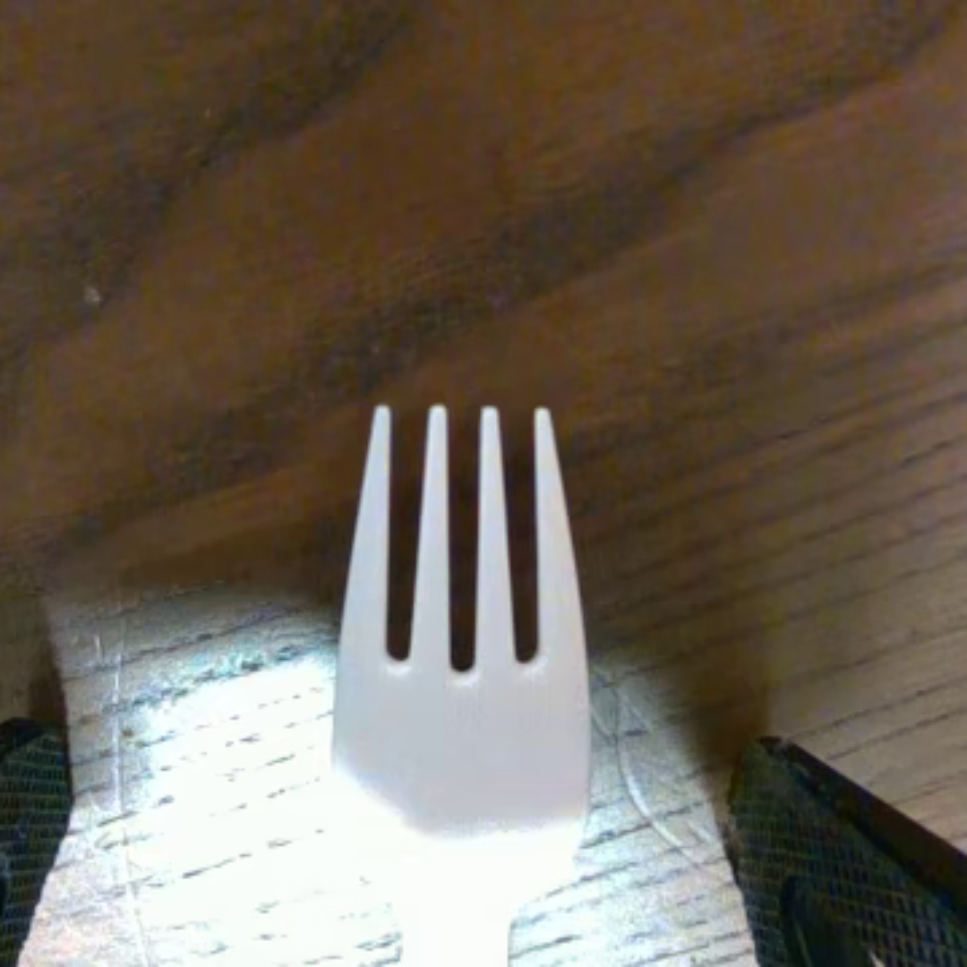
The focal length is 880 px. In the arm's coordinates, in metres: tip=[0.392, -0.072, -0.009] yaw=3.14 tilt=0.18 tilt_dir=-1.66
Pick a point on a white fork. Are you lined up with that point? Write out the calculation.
White fork: pixel (463, 742)
Where the gripper would land: (390, 799)
Error right in the image ≈ 0.007 m
Error up in the image ≈ 0.012 m
Image right, in the arm's axes = (cos(yaw), sin(yaw)) = (cos(3.14), sin(3.14)) = (-1.000, 0.002)
Image up, in the arm's axes = (-sin(yaw), cos(yaw)) = (-0.002, -1.000)
Move = error right × image right + error up × image up = 0.007 × (-1.000, 0.002) + 0.012 × (-0.002, -1.000) = (-0.007, -0.012) m
Target = tip + move = (0.392, -0.072) + (-0.007, -0.012) = (0.385, -0.084) m
Length of the move = √((-0.007)² + (-0.012)²) = 0.014 m
Lined up (within 0.02 m)? 0.014 < 0.02, so yes
